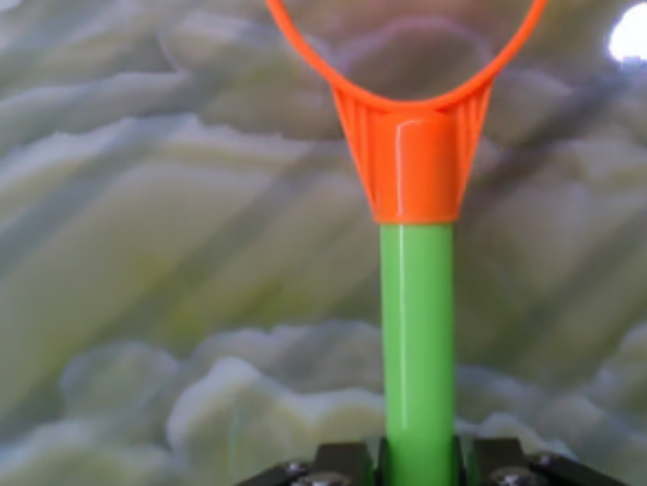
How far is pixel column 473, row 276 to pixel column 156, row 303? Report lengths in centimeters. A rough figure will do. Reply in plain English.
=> Pixel column 473, row 276 and pixel column 156, row 303 sit about 9 centimeters from each other.
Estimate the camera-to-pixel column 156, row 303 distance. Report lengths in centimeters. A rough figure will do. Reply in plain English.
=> Pixel column 156, row 303 appears at a camera distance of 30 centimeters.
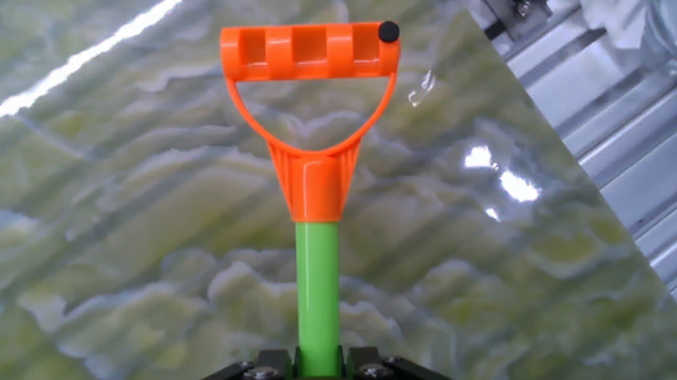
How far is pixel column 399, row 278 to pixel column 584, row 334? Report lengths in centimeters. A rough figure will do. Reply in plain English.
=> Pixel column 399, row 278 and pixel column 584, row 334 sit about 12 centimeters from each other.
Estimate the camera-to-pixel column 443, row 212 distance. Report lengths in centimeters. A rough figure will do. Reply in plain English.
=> Pixel column 443, row 212 appears at a camera distance of 37 centimeters.
